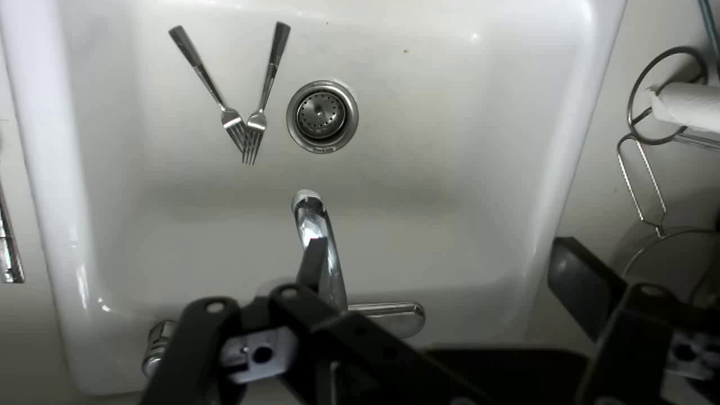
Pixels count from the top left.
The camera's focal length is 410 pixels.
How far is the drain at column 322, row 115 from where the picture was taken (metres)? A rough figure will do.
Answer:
~0.64 metres
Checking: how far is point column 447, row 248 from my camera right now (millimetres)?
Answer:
~640 millimetres
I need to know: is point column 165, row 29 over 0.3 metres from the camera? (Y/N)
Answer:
Y
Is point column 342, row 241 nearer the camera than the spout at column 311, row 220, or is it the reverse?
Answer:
The spout at column 311, row 220
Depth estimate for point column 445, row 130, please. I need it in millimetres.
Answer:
~688 millimetres
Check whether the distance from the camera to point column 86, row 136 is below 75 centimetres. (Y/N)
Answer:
Y
